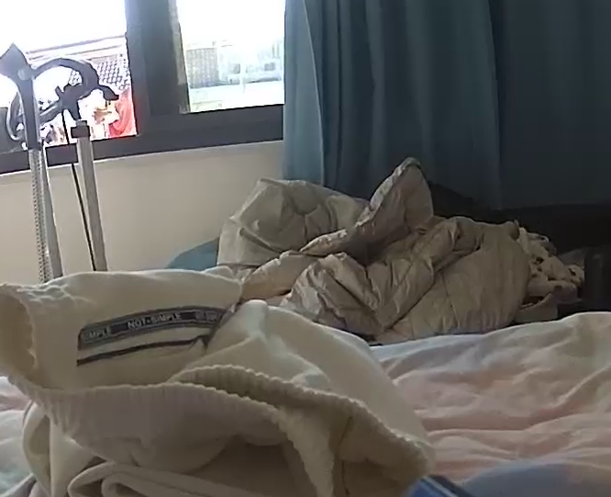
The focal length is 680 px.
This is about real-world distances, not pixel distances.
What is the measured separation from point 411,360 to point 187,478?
352 millimetres

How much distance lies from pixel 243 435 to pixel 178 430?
0.122ft

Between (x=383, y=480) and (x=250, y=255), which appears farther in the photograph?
(x=250, y=255)

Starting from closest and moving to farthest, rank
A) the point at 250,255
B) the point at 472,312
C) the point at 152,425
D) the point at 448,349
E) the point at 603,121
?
the point at 152,425 → the point at 448,349 → the point at 472,312 → the point at 250,255 → the point at 603,121

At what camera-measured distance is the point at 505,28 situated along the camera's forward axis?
5.777 feet

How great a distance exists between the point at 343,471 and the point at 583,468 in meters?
0.182

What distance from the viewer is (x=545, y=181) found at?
1.816 m

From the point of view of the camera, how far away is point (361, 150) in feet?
5.701

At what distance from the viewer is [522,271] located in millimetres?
1360

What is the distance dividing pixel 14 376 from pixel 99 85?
1077mm

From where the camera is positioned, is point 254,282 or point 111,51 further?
point 111,51

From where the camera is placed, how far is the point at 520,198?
180.9cm

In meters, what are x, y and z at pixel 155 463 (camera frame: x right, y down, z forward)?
(-0.085, 0.123, 0.371)

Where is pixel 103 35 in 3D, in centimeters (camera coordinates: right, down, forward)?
(-57.6, -64.4, 190.0)

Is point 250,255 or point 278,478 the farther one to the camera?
point 250,255

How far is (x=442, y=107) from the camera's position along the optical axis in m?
1.774

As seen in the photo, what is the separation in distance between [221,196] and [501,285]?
808mm

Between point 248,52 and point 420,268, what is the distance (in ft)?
3.058

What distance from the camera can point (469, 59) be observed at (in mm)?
1749

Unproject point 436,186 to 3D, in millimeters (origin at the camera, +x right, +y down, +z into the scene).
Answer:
(340, -162, 1751)

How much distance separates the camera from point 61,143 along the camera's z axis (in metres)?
1.540

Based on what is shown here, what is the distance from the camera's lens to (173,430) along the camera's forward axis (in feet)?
1.216

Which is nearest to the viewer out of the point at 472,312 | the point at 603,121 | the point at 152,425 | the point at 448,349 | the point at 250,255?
the point at 152,425
